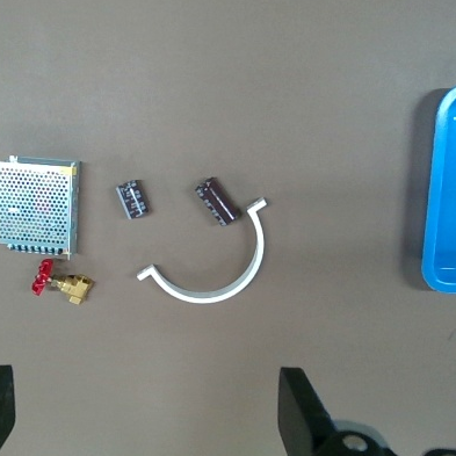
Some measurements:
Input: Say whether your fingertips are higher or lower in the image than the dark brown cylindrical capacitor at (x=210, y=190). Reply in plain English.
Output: In the image, the fingertips appear lower than the dark brown cylindrical capacitor at (x=210, y=190).
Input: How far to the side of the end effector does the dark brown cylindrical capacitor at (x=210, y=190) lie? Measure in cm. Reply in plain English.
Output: I'd say 5.7 cm to the right.
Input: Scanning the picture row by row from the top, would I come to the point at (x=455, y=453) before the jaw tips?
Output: No.
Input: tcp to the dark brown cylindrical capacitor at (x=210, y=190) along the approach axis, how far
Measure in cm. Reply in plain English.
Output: The dark brown cylindrical capacitor at (x=210, y=190): 42.8 cm.
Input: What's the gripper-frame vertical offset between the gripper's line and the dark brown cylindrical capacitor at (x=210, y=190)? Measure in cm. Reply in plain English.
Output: Approximately 6.5 cm up.
